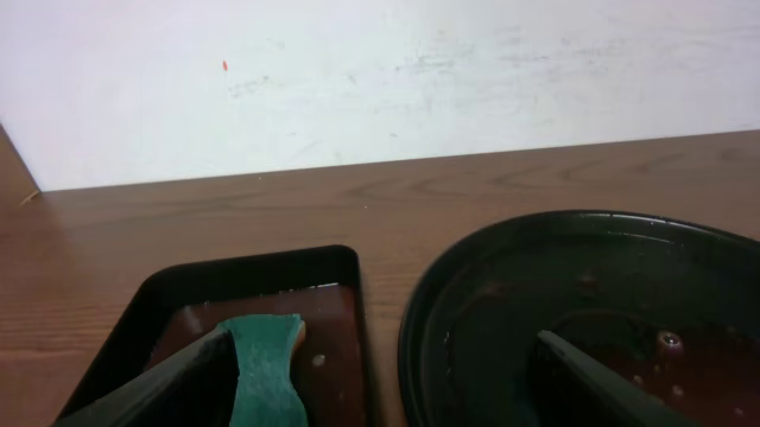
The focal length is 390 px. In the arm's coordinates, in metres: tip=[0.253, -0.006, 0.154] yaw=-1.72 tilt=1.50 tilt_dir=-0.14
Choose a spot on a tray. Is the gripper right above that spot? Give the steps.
Tray: pixel (238, 268)
Spot straight below the gripper: below the picture
Gap right in the picture ≈ -0.142 m
Gap up in the picture ≈ 0.210 m
Picture right, in the arm's axes = (cos(yaw), sin(yaw)) = (cos(-1.72), sin(-1.72)) = (-0.149, -0.989)
Picture up, in the arm's axes = (-sin(yaw), cos(yaw)) = (0.989, -0.149)
Move = gap right × picture right + gap up × picture up = -0.142 × (-0.149, -0.989) + 0.210 × (0.989, -0.149) = (0.229, 0.109) m
New position = tip + move = (0.253, -0.006) + (0.229, 0.109) = (0.482, 0.103) m
Distance to move = √(0.229² + 0.109²) = 0.254 m
Lined up (within 0.02 m)? 0.254 ≥ 0.02, so no
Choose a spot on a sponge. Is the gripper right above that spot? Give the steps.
Sponge: pixel (268, 356)
Spot straight below the gripper: below the picture
Gap right in the picture ≈ -0.089 m
Gap up in the picture ≈ 0.115 m
Picture right, in the arm's axes = (cos(yaw), sin(yaw)) = (cos(-1.72), sin(-1.72)) = (-0.149, -0.989)
Picture up, in the arm's axes = (-sin(yaw), cos(yaw)) = (0.989, -0.149)
Move = gap right × picture right + gap up × picture up = -0.089 × (-0.149, -0.989) + 0.115 × (0.989, -0.149) = (0.127, 0.071) m
New position = tip + move = (0.253, -0.006) + (0.127, 0.071) = (0.380, 0.065) m
Distance to move = √(0.127² + 0.071²) = 0.145 m
Lined up (within 0.02 m)? 0.145 ≥ 0.02, so no
